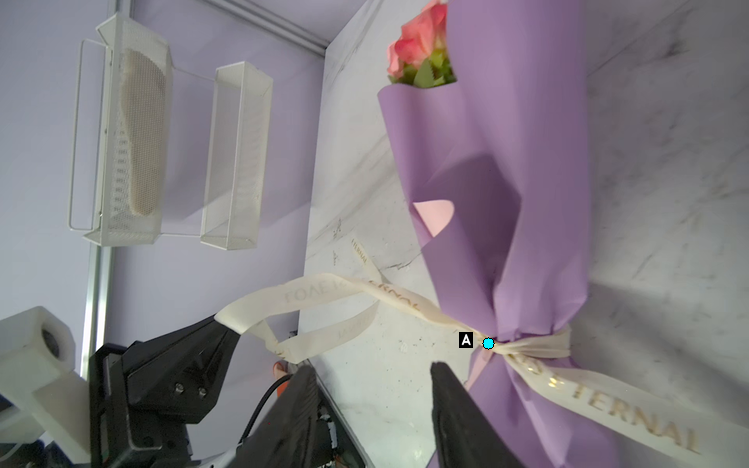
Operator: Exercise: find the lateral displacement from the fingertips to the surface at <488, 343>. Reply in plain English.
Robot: Compared with the fingertips, the surface at <488, 343> sits off to the side by 0.079 m to the right.
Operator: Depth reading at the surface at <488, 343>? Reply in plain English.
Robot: By my estimate, the surface at <488, 343> is 0.171 m from the camera.
